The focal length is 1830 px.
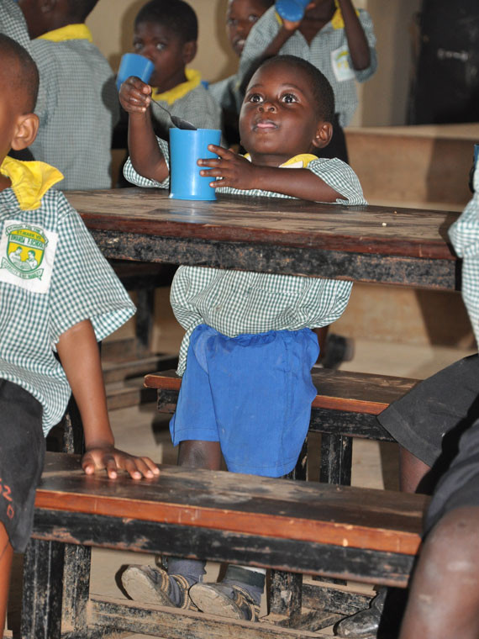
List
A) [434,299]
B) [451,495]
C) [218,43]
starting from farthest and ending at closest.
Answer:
[218,43] → [434,299] → [451,495]

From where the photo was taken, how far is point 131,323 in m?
10.1

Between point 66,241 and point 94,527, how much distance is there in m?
0.52

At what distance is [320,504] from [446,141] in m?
7.79

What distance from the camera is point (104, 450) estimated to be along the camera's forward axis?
278 centimetres

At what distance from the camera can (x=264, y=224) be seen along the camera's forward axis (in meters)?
2.92

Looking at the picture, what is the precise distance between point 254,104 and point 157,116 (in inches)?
122

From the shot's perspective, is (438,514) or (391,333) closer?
(438,514)

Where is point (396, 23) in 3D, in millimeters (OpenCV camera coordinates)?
(1065, -2014, 12458)

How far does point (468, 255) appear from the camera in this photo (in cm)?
252

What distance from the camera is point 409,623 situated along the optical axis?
2.16m

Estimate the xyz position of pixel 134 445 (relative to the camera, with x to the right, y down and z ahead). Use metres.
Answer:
(-0.35, 0.42, 6.06)

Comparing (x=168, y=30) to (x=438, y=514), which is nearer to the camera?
(x=438, y=514)

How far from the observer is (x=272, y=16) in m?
7.11

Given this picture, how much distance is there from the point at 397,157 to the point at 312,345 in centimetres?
657

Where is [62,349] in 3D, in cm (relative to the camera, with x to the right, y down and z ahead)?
(-28, 5, 287)

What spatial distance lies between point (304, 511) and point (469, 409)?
626mm

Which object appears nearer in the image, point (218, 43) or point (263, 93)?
point (263, 93)

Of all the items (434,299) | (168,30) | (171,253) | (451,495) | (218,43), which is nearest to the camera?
(451,495)

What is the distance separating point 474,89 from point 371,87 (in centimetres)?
223

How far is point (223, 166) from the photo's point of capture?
356 cm

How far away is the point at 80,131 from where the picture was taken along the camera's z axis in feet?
21.9

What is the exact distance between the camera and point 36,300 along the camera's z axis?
2.81m
